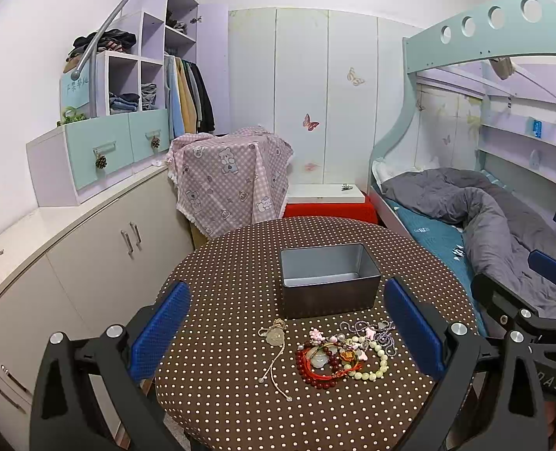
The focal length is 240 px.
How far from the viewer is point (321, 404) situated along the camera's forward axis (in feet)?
0.694

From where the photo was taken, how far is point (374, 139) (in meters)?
1.679

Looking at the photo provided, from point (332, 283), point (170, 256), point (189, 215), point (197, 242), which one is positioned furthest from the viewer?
point (197, 242)

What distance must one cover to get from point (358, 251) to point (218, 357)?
0.916ft

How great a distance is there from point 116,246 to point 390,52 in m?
2.102

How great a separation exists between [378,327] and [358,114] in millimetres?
1698

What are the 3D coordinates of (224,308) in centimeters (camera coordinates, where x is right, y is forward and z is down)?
(-8.5, 36.0, 13.2)

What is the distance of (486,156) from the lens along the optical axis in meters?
1.518

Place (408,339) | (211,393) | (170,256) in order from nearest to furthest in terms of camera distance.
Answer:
(408,339) → (211,393) → (170,256)

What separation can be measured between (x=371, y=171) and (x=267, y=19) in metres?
1.452

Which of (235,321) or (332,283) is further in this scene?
(235,321)

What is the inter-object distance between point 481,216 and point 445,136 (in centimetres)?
117.5

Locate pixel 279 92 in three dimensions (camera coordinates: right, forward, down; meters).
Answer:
(0.001, 1.573, -0.975)

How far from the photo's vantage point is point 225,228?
124.7cm

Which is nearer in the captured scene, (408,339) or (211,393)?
(408,339)

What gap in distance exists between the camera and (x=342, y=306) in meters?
0.331

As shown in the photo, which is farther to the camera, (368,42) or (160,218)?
(368,42)

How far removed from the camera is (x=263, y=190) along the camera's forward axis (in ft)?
3.689

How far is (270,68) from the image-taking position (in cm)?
149.2

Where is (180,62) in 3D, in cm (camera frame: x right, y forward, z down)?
(-59.5, 110.8, -95.9)

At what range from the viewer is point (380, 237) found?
52.9 cm

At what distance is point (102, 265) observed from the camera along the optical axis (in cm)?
64.0

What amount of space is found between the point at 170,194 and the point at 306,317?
102.0 centimetres
